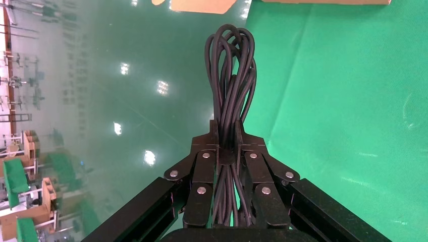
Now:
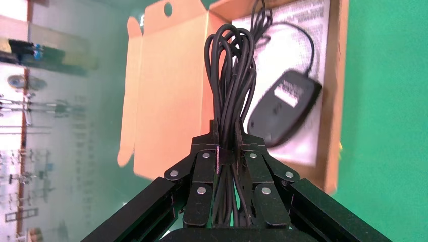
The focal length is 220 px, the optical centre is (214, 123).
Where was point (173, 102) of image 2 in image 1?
out of view
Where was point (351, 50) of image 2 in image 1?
out of view
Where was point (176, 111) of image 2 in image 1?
out of view
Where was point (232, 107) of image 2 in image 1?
moved
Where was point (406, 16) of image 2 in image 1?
out of view
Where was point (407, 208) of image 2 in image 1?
out of view
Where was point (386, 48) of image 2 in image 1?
out of view
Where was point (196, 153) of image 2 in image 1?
on the gripper
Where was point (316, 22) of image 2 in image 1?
out of view
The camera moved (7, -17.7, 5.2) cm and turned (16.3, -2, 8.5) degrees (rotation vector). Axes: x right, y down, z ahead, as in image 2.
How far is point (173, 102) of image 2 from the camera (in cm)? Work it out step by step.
Same point in image 1: out of view, so can't triangulate
Depth ≈ 37.7 cm
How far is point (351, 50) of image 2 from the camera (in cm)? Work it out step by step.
Same point in image 1: out of view, so can't triangulate
Depth ≈ 23.1 cm
